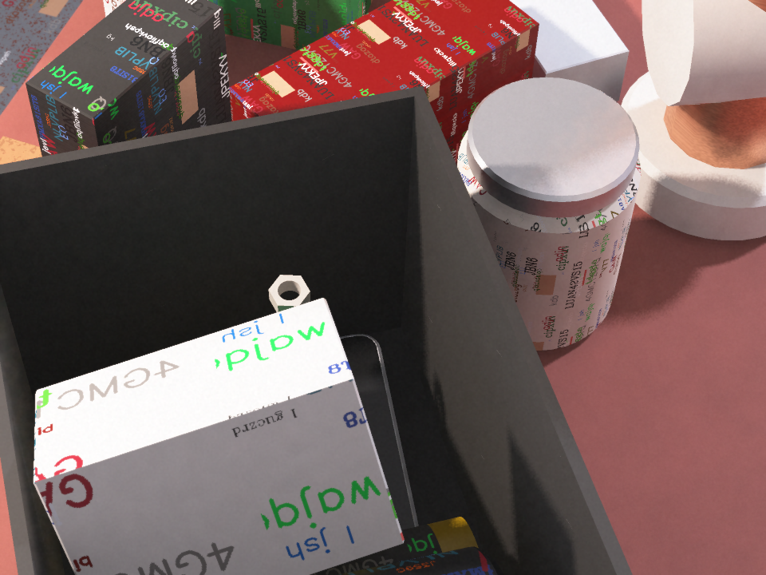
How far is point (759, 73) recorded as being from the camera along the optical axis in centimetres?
73.8

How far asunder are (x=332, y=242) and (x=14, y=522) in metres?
0.24

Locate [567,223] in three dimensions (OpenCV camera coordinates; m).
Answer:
(0.086, -0.030, 0.695)

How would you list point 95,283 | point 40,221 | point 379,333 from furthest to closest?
point 379,333, point 95,283, point 40,221

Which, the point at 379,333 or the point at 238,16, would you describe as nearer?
the point at 379,333

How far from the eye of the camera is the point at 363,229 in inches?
27.89

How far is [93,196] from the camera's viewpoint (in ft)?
2.10

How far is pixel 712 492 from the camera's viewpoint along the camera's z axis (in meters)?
0.73

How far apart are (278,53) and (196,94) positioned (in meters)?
0.23

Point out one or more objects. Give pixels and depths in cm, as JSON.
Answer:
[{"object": "box", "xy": [216, 457], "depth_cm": 51.3}, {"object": "nut", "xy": [288, 285], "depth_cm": 67.1}]

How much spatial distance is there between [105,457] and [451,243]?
0.642 ft

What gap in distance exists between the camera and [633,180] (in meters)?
0.71

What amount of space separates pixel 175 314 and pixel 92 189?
101 millimetres

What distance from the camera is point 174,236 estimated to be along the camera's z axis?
67.4 centimetres

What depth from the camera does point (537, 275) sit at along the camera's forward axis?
2.362 feet

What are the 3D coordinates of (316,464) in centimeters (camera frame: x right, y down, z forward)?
(-2.3, 6.2, 52.2)

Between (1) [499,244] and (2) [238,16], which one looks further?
(2) [238,16]

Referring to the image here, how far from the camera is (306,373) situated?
52.0 cm
